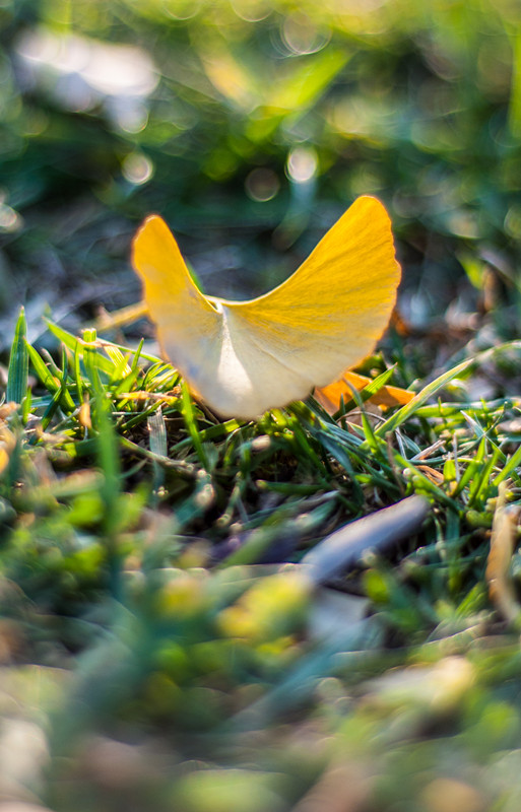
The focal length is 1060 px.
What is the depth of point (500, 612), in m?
0.203
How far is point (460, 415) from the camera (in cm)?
24.8
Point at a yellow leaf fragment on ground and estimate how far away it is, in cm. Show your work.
Location: (276, 319)
Opposite edges: (160, 343), (398, 282)
Size in pixels = √((398 − 160)² + (343 − 282)²) = 246 px
True size ≈ 5.2 cm
Distance = focal length × true size ÷ size in pixels = 1060 × 5.2 ÷ 246 = 22.4 cm
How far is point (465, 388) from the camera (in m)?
0.272
